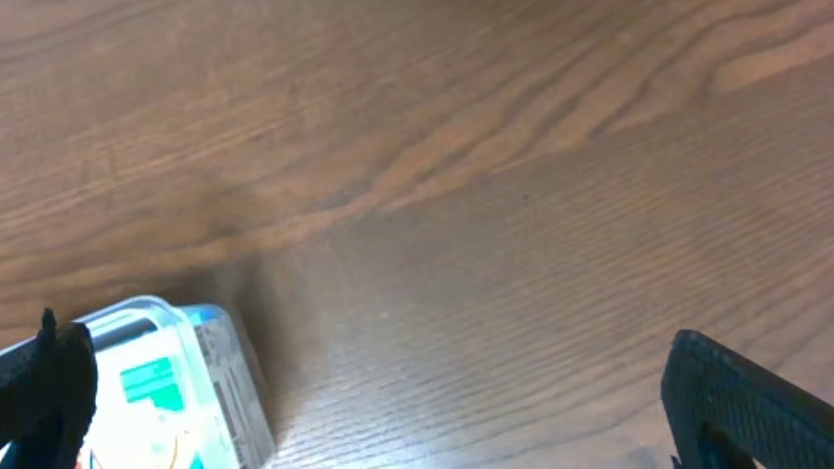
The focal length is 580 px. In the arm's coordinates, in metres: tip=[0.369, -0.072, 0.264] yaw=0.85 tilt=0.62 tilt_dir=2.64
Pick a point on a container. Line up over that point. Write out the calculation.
Container: at (177, 429)
Going straight down, the gripper lands at: (445, 296)
Gap right in the picture ≈ -0.150 m
Gap up in the picture ≈ -0.075 m
Picture right, in the arm's axes = (cos(yaw), sin(yaw)) = (cos(0.85), sin(0.85)) = (0.660, 0.751)
Picture up, in the arm's axes = (-sin(yaw), cos(yaw)) = (-0.751, 0.660)
Move = gap right × picture right + gap up × picture up = -0.150 × (0.660, 0.751) + (-0.075) × (-0.751, 0.660) = (-0.043, -0.162) m
Goal = tip + move = (0.369, -0.072) + (-0.043, -0.162) = (0.326, -0.234) m
Length of the move = √((-0.043)² + (-0.162)²) = 0.168 m
Already lined up (within 0.02 m)? 0.168 ≥ 0.02, so no
